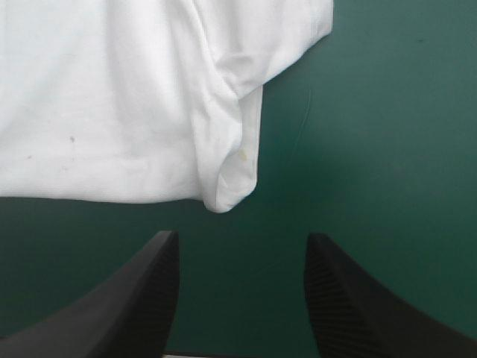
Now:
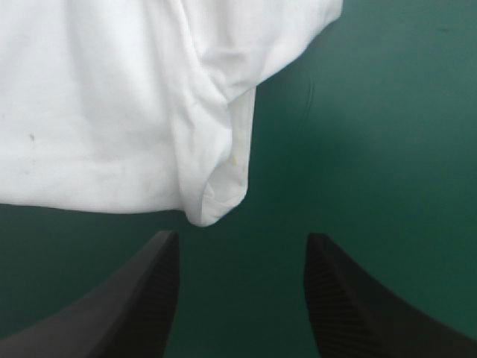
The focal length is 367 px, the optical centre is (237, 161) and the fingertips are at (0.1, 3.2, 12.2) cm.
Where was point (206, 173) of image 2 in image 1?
[221, 158]
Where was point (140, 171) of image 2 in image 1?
[163, 165]
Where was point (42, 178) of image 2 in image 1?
[79, 174]
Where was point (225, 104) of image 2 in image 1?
[236, 99]
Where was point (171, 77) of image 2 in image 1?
[192, 80]
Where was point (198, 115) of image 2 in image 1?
[214, 110]
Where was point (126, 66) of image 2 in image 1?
[154, 74]
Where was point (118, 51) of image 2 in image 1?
[147, 62]
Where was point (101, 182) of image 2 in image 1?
[130, 176]
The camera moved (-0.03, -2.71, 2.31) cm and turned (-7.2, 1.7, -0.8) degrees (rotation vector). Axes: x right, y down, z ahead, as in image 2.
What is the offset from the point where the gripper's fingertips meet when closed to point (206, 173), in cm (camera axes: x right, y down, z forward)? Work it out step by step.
Match in image 1: (221, 158)
Lens distortion: small
Without the rotation = (221, 158) rotated by (7.2, -1.7, 0.8) degrees = (210, 111)
Shift in y = 111 − 173 = -62 px
Pixels from centre = 111 − 161 = -50 px
Depth = (focal length × move down − pixels from centre × move ahead) / shift = (367 × (-2.71) − (-50) × 2.31) / (-62) = (-994.57 − (-115.5)) / (-62) = -879.07 / (-62) = 14.2 cm
Right of the camera = (x − centre x) × depth / focal length = (206 − 237) × 14.2 / 367 = -1.2 cm
Down from the camera = (y − centre y) × depth / focal length = (173 − 161) × 14.2 / 367 = 0.5 cm
From the fingertips = (right, down, depth) − fingertips = (-1.2, 0.5, 14.2) − (0.1, 3.2, 12.2) = (-1.3, -2.7, 2.0) cm
Is that point where the fingertips would close? no
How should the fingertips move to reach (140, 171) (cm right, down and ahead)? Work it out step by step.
Match in image 1: (163, 165)
Lens distortion: small
Without the rotation = (163, 165) rotated by (7.2, -1.7, 0.8) degrees = (151, 117)
Shift in y = 117 − 171 = -54 px
Pixels from centre = 117 − 161 = -44 px
Depth = (focal length × move down − pixels from centre × move ahead) / shift = (367 × (-2.71) − (-44) × 2.31) / (-54) = (-994.57 − (-101.64)) / (-54) = -892.93 / (-54) = 16.5 cm
Right of the camera = (x − centre x) × depth / focal length = (140 − 237) × 16.5 / 367 = -4.4 cm
Down from the camera = (y − centre y) × depth / focal length = (171 − 161) × 16.5 / 367 = 0.4 cm
From the fingertips = (right, down, depth) − fingertips = (-4.4, 0.4, 16.5) − (0.1, 3.2, 12.2) = (-4.5, -2.8, 4.3) cm
Is that point where the fingertips would close? no
